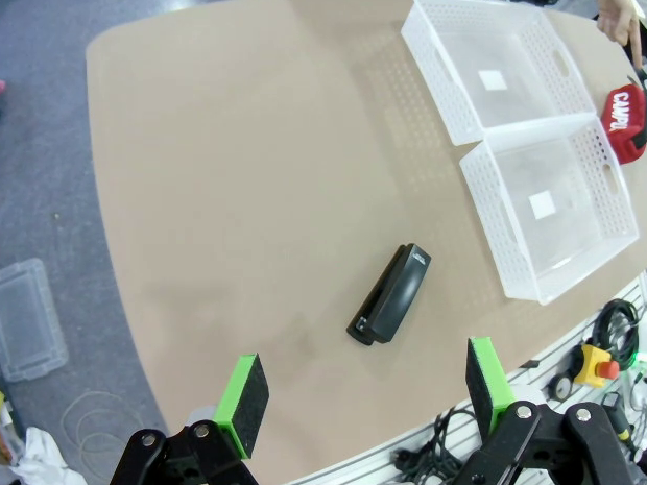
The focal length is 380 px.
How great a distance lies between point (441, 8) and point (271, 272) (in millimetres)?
430

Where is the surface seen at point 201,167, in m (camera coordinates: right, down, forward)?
(-0.133, -0.082, 0.395)

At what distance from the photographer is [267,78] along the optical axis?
0.430m

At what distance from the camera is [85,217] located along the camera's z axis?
1140 mm

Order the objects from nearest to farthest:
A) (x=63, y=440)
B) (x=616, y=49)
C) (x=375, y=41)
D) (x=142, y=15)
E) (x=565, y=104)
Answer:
(x=375, y=41) < (x=565, y=104) < (x=616, y=49) < (x=63, y=440) < (x=142, y=15)

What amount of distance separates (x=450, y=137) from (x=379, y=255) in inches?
7.78

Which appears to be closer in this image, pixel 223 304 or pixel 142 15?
pixel 223 304

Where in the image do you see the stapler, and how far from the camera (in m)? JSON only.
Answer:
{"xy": [389, 294], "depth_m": 0.376}

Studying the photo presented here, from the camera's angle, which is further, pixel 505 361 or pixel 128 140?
pixel 505 361

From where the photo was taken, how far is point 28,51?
117.3cm

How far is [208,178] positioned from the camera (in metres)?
0.395

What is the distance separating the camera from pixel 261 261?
0.395m

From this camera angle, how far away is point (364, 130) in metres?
0.449

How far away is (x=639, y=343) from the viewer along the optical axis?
65.6 centimetres

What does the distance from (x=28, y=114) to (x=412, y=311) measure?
1604 mm

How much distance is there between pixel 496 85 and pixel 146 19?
522 millimetres

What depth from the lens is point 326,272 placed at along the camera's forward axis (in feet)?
1.346

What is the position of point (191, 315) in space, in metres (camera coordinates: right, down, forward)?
(-0.136, 0.075, 0.369)

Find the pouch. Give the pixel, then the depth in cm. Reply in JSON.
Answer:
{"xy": [622, 108], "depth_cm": 56.3}
